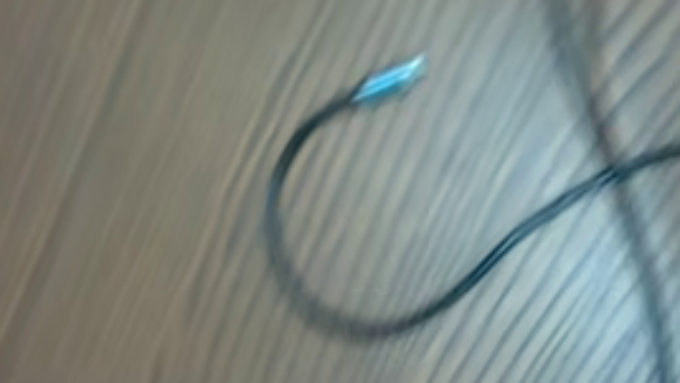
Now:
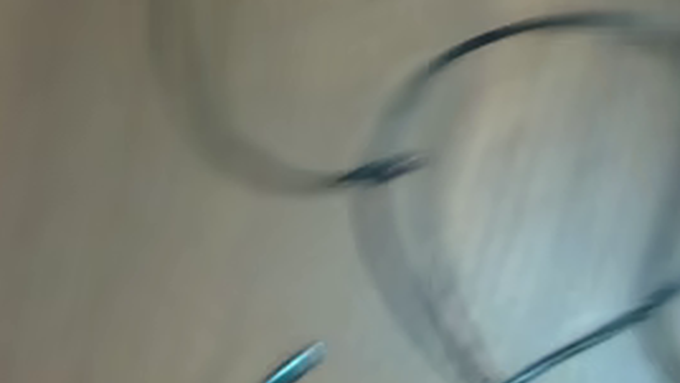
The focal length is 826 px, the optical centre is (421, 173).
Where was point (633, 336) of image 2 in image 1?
out of view
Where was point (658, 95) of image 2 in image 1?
out of view
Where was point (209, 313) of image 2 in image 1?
[309, 2]
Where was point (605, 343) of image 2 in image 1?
out of view
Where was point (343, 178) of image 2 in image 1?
out of view
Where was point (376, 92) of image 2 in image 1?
out of view
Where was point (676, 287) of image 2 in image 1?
out of view
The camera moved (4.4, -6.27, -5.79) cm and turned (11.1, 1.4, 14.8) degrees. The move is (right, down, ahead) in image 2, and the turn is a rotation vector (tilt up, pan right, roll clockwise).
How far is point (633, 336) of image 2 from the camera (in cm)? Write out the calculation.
Match in image 1: out of view, so can't triangulate
Estimated depth ≈ 37.0 cm
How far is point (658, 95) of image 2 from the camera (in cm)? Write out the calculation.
Match in image 1: out of view, so can't triangulate
Estimated depth ≈ 37.2 cm
